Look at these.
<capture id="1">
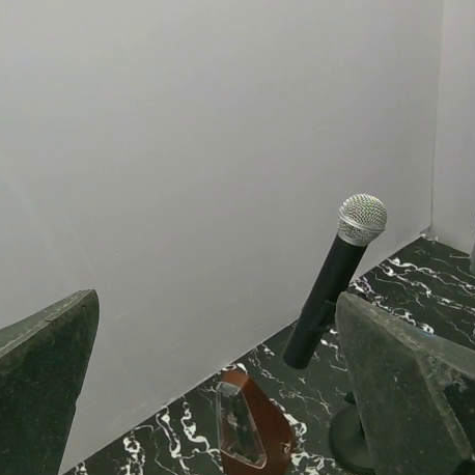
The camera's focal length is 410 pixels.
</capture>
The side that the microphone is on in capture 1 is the right.
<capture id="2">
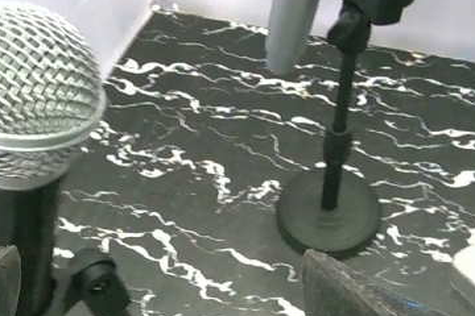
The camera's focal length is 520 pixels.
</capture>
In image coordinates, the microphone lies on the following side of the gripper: left.
